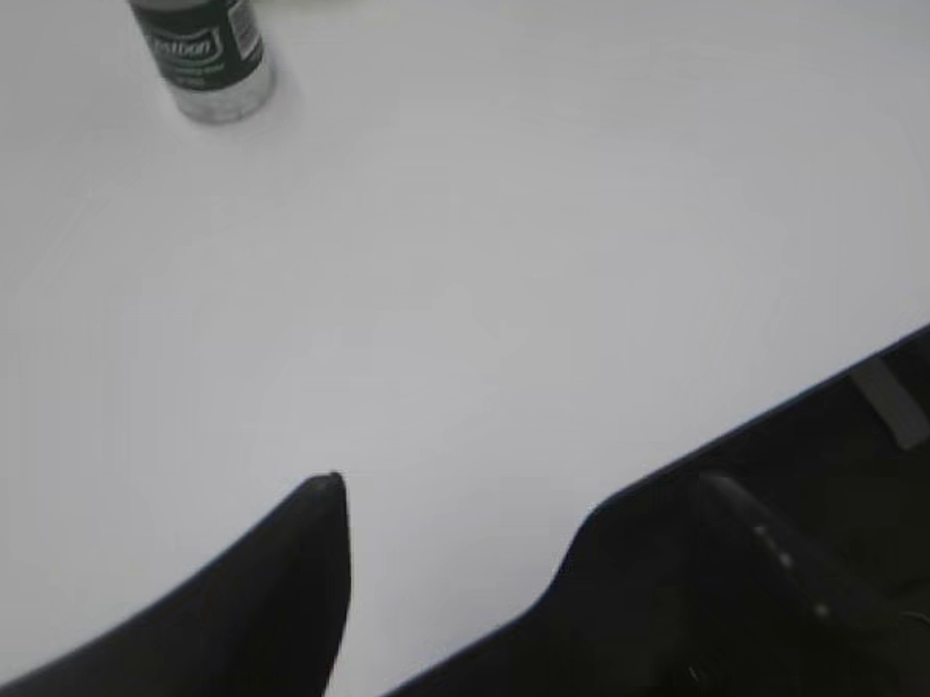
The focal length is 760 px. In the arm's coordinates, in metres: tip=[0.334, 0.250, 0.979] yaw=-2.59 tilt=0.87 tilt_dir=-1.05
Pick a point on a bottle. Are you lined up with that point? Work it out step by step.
Bottle: pixel (195, 21)
Spot straight below the gripper: (486, 664)
Gap right in the image ≈ -0.151 m
Gap up in the image ≈ 0.285 m
Image right, in the arm's axes = (cos(yaw), sin(yaw)) = (cos(-2.59), sin(-2.59)) = (-0.852, -0.524)
Image up, in the arm's axes = (-sin(yaw), cos(yaw)) = (0.524, -0.852)
Move = gap right * image right + gap up * image up = -0.151 * (-0.852, -0.524) + 0.285 * (0.524, -0.852) = (0.278, -0.164) m
Goal = tip + move = (0.334, 0.250) + (0.278, -0.164) = (0.612, 0.086) m
Distance to move = sqrt(0.278^2 + (-0.164)^2) = 0.323 m
Lined up (within 0.02 m)? 0.323 >= 0.02, so no
